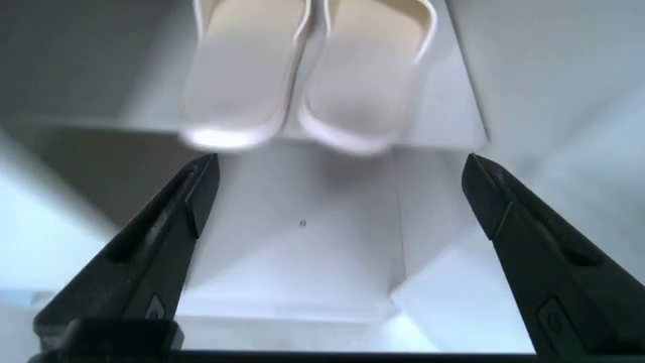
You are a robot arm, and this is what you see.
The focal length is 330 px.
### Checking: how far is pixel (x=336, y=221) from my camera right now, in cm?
Pixel (x=336, y=221) sits about 50.5 cm away.

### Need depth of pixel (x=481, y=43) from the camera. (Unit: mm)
Somewhere near 248 mm.

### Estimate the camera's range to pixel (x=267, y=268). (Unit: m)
Somewhere near 0.472 m.

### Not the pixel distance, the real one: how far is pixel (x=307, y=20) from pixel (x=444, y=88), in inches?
~5.2 in

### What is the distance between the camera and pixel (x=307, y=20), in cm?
Roughly 28.4 cm from the viewpoint.

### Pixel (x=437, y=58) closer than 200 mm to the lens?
no

